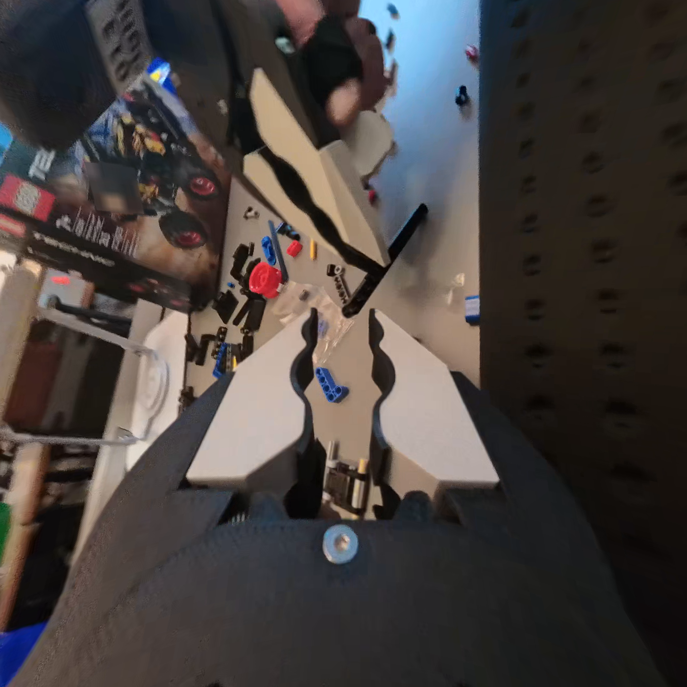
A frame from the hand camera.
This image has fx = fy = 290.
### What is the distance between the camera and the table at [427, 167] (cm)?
Around 20.6cm.

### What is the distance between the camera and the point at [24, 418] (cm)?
Around 105.5cm.

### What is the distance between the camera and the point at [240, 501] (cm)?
Around 6.2cm.

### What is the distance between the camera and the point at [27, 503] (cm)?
Around 120.1cm.

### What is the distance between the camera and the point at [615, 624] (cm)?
Around 4.4cm.

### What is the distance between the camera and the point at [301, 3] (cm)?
Around 12.3cm.

